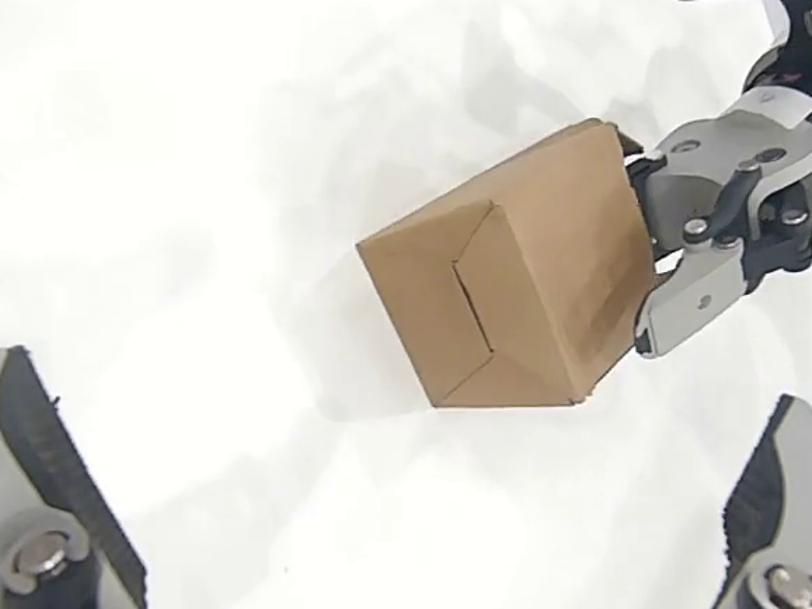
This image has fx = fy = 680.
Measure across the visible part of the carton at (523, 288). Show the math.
Real size ≈ 11.0 cm
Edges: (404, 347), (646, 229)
Size in the image = sqrt((646 - 404)^2 + (347 - 229)^2) = 269 px
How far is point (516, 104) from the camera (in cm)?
34.6
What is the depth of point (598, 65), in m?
0.394
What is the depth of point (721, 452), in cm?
48.3
